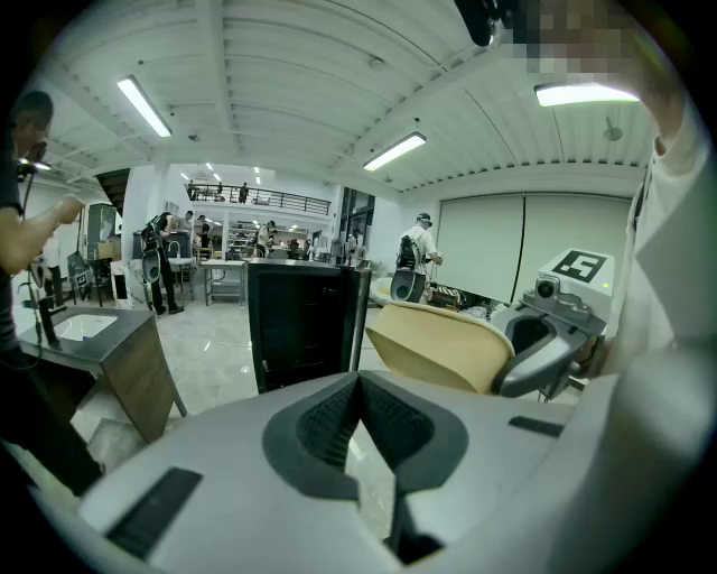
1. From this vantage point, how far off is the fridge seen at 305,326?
29.6 inches
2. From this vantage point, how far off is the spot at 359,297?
27.7 inches
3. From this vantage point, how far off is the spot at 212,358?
52.1 inches
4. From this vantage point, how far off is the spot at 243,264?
109.8 inches
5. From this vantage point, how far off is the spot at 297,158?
110.5 inches
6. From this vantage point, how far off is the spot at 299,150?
98.4 inches
